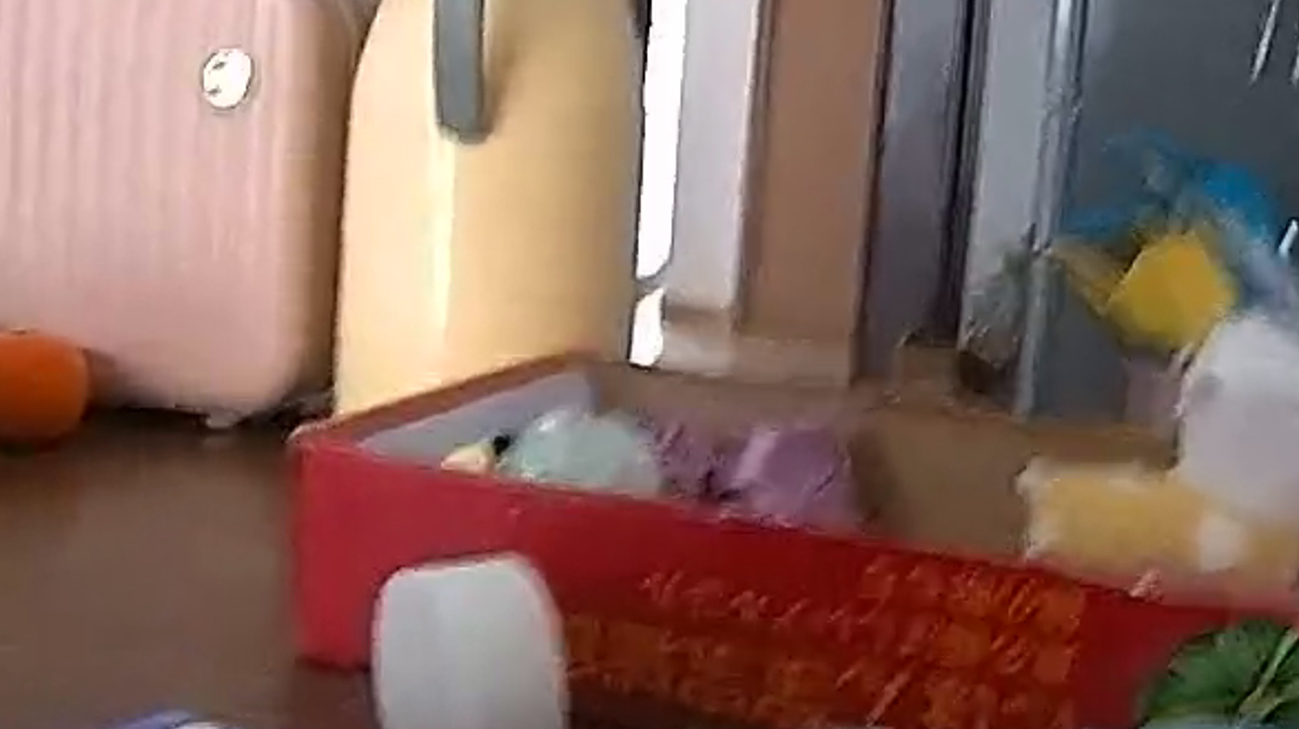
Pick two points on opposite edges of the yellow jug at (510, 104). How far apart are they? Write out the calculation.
Actual span ≈ 12.9 cm
Endpoints: (353, 96), (639, 111)
Span in the image = √((639 − 353)² + (111 − 96)²) = 286 px
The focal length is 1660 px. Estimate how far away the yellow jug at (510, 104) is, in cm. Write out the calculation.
Distance from the camera = focal length × actual span ÷ span in the image = 1660 × 12.9 ÷ 286 = 74.9 cm
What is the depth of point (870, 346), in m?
5.05
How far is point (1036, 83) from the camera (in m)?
4.65
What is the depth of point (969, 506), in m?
0.65
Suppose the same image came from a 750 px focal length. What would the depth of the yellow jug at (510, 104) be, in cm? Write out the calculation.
Distance from the camera = focal length × actual span ÷ span in the image = 750 × 12.9 ÷ 286 = 33.8 cm
